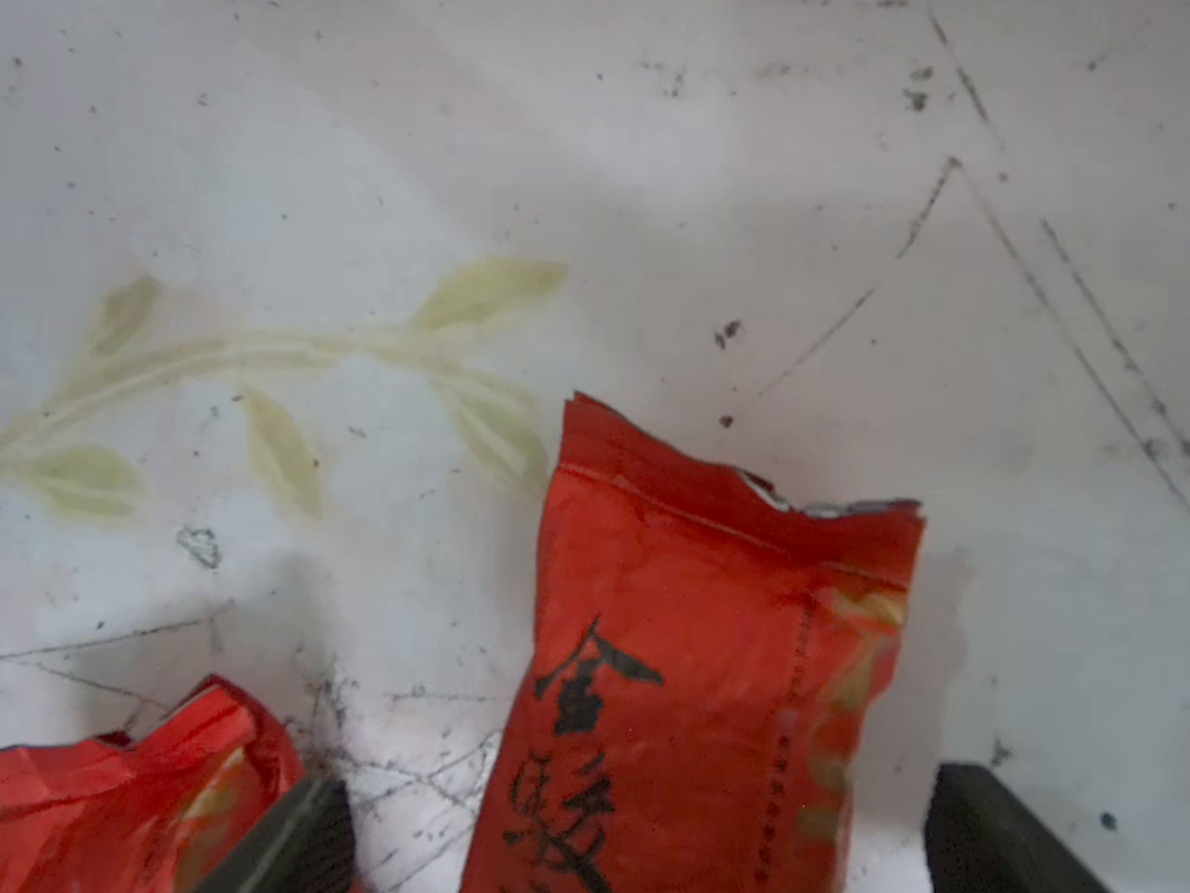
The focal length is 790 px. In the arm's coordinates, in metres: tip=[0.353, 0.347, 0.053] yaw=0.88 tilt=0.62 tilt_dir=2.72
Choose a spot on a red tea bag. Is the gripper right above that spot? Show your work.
Red tea bag: pixel (689, 714)
Spot straight below the gripper: (647, 790)
Gap right in the picture ~ 0.005 m
Gap up in the picture ~ 0.009 m
Picture right, in the arm's axes = (cos(yaw), sin(yaw)) = (cos(0.88), sin(0.88)) = (0.637, 0.771)
Picture up, in the arm's axes = (-sin(yaw), cos(yaw)) = (-0.771, 0.637)
Move = gap right * picture right + gap up * picture up = 0.005 * (0.637, 0.771) + 0.009 * (-0.771, 0.637) = (-0.004, 0.010) m
Target = tip + move = (0.353, 0.347) + (-0.004, 0.010) = (0.349, 0.357) m
Distance to move = sqrt((-0.004)**2 + 0.010**2) = 0.011 m
Lined up (within 0.02 m)? 0.011 < 0.02, so yes
